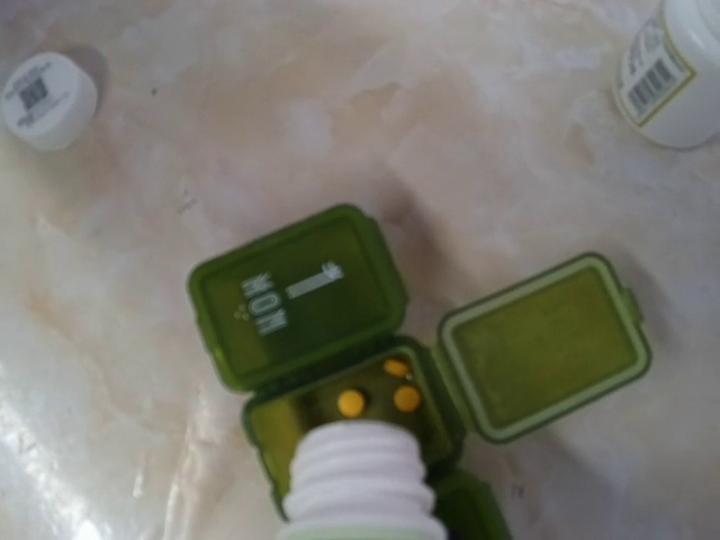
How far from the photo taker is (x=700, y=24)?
10.6 cm

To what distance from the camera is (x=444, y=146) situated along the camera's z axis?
0.482ft

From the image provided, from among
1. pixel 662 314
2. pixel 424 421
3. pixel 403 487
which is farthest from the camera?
pixel 662 314

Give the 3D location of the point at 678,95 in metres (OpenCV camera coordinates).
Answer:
(0.077, -0.042, 0.122)

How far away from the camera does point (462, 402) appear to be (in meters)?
0.114

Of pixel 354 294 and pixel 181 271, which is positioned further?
pixel 181 271

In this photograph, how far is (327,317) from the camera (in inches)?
4.42

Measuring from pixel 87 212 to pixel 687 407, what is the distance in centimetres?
16.5

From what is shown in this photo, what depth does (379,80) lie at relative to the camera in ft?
0.497

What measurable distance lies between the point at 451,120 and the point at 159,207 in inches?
3.16

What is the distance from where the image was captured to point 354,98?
0.494ft

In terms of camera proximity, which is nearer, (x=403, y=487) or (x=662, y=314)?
(x=403, y=487)

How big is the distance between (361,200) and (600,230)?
62 millimetres

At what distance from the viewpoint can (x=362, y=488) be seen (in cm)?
8.4

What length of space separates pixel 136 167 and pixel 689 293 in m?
0.150

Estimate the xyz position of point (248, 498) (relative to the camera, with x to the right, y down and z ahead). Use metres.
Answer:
(-0.025, 0.054, 0.130)

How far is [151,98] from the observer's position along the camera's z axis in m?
0.153

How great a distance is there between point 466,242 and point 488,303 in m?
0.029

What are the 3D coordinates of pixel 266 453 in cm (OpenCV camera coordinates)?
(-1.8, 3.7, 11.1)

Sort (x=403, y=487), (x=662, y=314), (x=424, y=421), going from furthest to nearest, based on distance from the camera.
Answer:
(x=662, y=314)
(x=424, y=421)
(x=403, y=487)

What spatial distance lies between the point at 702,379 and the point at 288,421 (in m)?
0.104

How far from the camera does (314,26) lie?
0.511 feet

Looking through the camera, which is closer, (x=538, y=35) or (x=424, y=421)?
(x=424, y=421)
